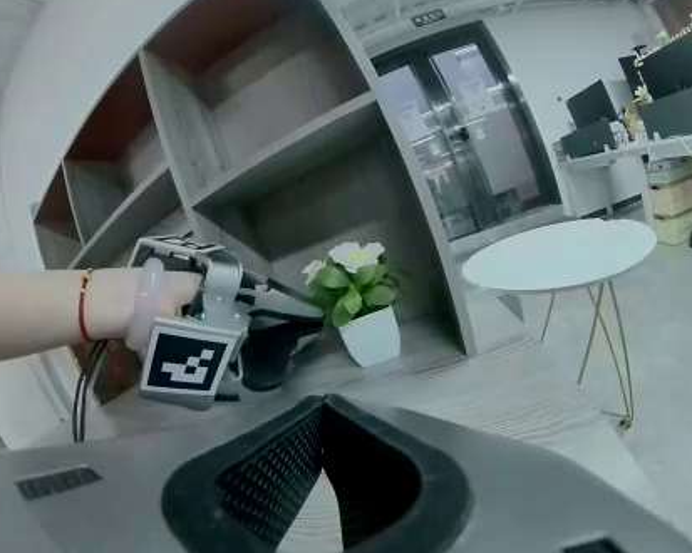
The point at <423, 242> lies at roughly 363 mm from the camera.
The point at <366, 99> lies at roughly 213 mm from the camera.
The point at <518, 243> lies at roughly 708 mm from the camera.
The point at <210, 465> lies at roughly 54 mm from the camera.
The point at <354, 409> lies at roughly 91 mm from the camera.
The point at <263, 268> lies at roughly 399 mm from the camera.
